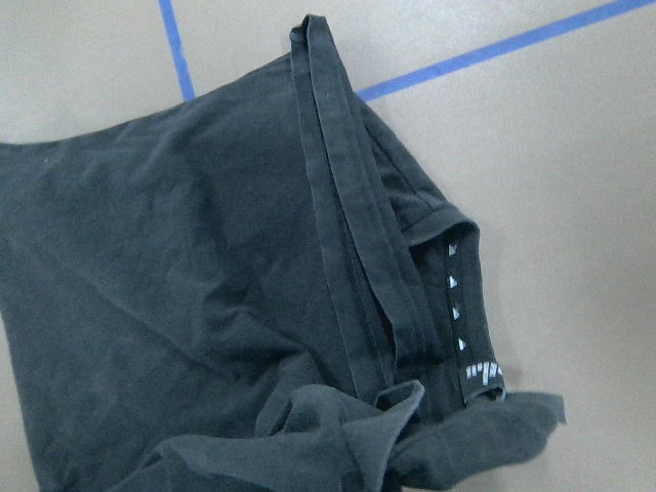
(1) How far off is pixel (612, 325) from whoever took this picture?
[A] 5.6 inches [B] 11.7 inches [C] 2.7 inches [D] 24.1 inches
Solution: [B]
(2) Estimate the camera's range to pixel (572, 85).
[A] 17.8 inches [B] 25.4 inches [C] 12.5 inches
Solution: [C]
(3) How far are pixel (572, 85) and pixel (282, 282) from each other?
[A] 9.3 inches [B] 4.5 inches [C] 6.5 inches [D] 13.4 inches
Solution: [A]
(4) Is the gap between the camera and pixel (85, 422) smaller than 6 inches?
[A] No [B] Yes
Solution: [A]
